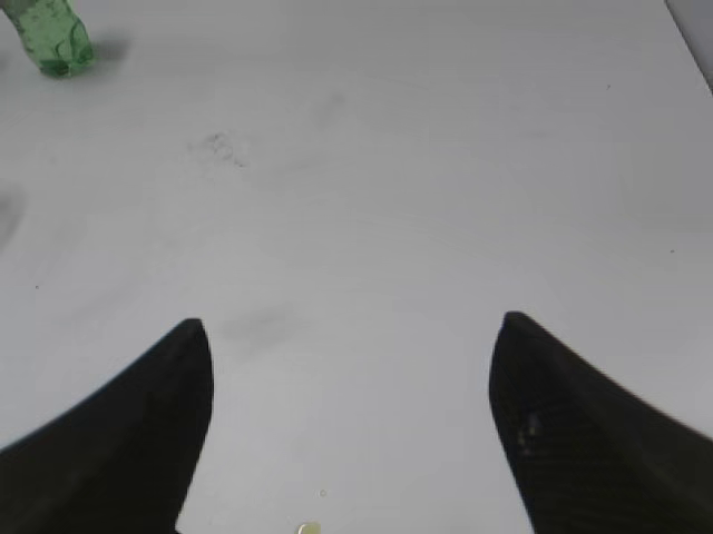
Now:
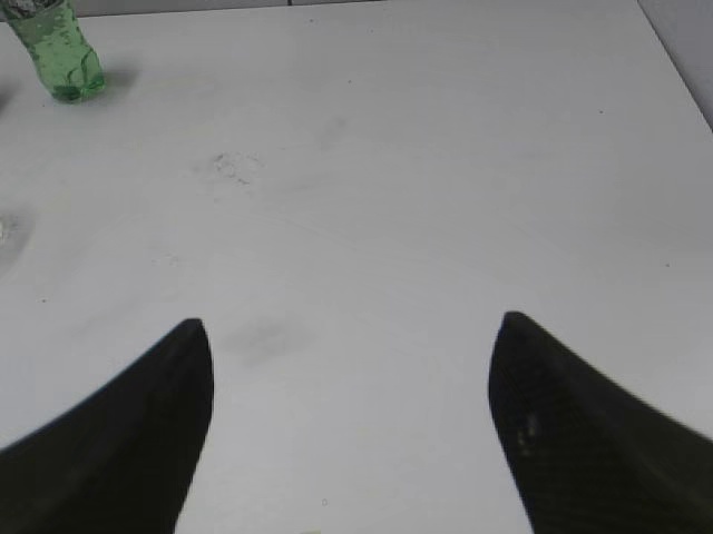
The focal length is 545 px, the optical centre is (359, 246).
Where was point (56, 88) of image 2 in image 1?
[43, 62]
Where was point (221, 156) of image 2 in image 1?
[215, 136]
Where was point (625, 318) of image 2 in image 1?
[625, 308]
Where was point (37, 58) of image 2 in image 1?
[22, 31]
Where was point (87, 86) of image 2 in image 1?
[76, 60]
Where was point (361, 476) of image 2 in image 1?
[359, 467]
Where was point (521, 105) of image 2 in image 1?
[524, 83]
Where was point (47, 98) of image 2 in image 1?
[34, 73]
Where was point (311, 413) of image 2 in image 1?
[309, 403]
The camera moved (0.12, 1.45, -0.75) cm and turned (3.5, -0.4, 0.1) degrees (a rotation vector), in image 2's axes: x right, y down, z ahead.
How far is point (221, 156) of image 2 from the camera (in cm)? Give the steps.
Same point in image 1: (215, 136)
Lens distortion: small
With the camera's turn undone = (215, 136) rotated by (-3.5, 0.4, -0.1) degrees = (220, 171)
Shift in y = 171 - 156 = 15 px
Pixels from centre = 171 - 246 = -75 px
Depth = (focal length · move down - pixels from centre · move ahead) / shift = (545 · 1.45 - (-75) · (-0.75)) / 15 = (790.25 - 56.25) / 15 = 734 / 15 = 48.9 cm
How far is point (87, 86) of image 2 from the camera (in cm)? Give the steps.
Same point in image 1: (76, 60)
Lens distortion: small
With the camera's turn undone = (76, 60) rotated by (-3.5, 0.4, -0.1) degrees = (86, 98)
Shift in y = 98 - 86 = 12 px
Pixels from centre = 98 - 246 = -148 px
Depth = (focal length · move down - pixels from centre · move ahead) / shift = (545 · 1.45 - (-148) · (-0.75)) / 12 = (790.25 - 111) / 12 = 679.25 / 12 = 56.6 cm
